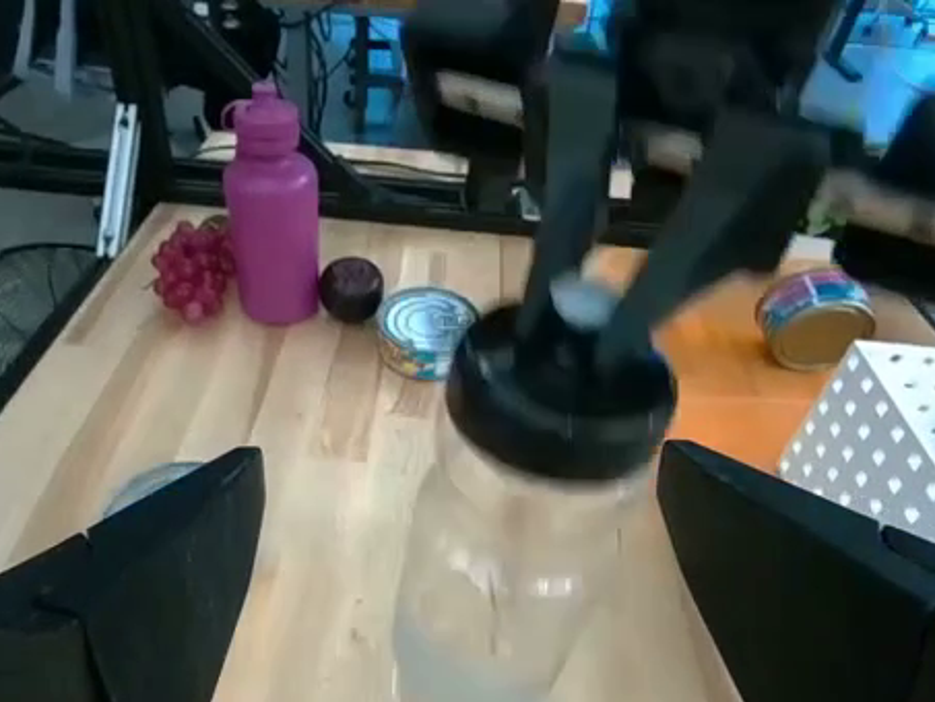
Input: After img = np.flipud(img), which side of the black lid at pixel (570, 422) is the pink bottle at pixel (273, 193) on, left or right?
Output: Left
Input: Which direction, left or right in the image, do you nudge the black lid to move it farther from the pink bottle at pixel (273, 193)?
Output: Right
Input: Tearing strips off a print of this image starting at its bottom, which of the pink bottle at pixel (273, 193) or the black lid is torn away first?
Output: The black lid
